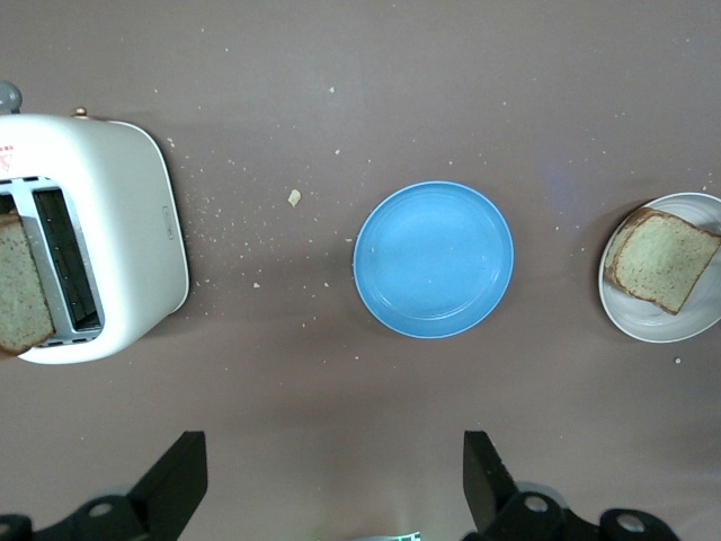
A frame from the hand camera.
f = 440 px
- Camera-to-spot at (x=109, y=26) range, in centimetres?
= 47.4
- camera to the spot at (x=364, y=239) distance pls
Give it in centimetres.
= 53.3
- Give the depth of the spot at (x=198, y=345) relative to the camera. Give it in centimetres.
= 57.4
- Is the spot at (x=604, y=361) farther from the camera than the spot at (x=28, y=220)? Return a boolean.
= true
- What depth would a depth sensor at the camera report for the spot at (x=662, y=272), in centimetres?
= 54.2
